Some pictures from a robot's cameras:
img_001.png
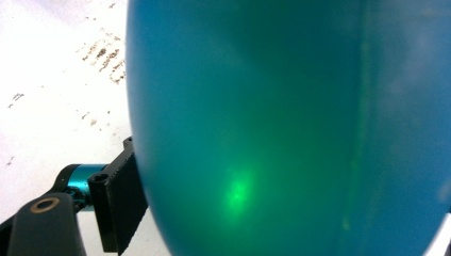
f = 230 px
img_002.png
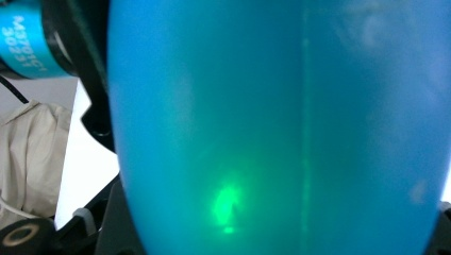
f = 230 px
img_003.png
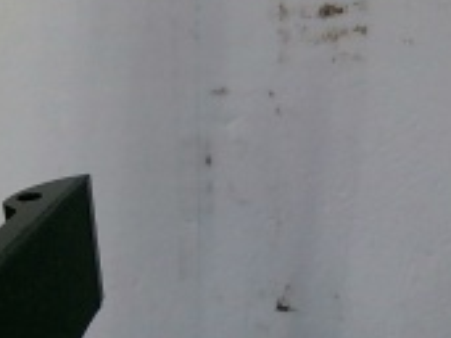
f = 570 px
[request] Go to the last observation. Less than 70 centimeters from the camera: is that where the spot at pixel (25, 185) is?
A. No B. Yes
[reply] B. Yes
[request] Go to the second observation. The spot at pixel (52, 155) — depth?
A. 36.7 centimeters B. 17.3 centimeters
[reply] A. 36.7 centimeters
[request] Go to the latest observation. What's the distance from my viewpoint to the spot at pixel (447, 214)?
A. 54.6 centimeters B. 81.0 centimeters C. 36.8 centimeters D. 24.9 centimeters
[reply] D. 24.9 centimeters
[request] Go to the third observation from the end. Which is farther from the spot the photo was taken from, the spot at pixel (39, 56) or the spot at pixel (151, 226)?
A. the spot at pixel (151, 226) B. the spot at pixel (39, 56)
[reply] B. the spot at pixel (39, 56)
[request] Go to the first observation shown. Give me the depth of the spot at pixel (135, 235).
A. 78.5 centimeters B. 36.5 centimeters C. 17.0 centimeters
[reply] C. 17.0 centimeters
